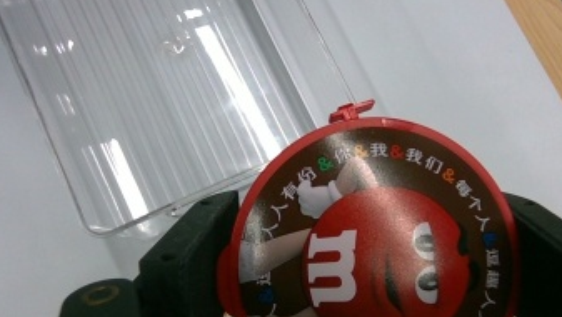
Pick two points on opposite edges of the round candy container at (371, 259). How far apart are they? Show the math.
Real size ~ 5.5 cm
Edges: (230, 246), (514, 246)
Size in the image = 514 - 230 = 284 px
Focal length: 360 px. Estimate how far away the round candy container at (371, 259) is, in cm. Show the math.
Distance from the camera = focal length * real size / size in the image = 360 * 5.5 / 284 = 7.0 cm
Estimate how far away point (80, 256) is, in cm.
23.5
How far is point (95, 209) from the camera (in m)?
0.24
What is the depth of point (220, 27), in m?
0.28
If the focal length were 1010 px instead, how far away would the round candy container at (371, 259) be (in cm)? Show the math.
Distance from the camera = focal length * real size / size in the image = 1010 * 5.5 / 284 = 19.6 cm
